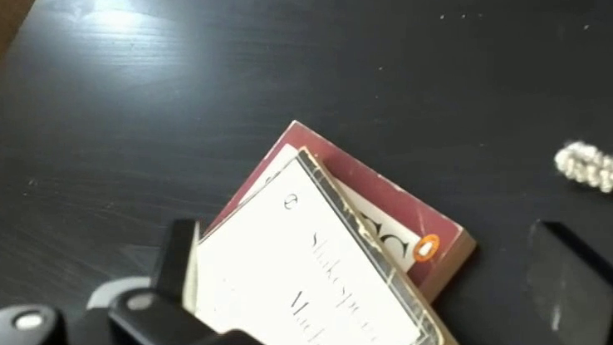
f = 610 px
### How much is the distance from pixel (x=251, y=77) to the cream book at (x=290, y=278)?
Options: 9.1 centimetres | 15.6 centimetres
15.6 centimetres

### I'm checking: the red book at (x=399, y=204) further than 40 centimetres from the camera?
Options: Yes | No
No

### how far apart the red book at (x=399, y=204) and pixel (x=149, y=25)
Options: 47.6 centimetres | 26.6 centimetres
26.6 centimetres

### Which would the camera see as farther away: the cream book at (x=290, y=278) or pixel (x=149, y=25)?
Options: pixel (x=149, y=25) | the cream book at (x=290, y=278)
pixel (x=149, y=25)

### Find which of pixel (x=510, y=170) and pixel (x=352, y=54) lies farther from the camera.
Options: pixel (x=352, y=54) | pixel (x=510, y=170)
pixel (x=352, y=54)

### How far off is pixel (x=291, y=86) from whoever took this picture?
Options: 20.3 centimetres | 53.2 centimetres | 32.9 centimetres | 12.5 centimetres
32.9 centimetres

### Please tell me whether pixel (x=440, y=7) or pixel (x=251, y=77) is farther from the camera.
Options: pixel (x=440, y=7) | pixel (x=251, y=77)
pixel (x=251, y=77)

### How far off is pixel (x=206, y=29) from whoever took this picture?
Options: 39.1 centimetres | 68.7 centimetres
39.1 centimetres

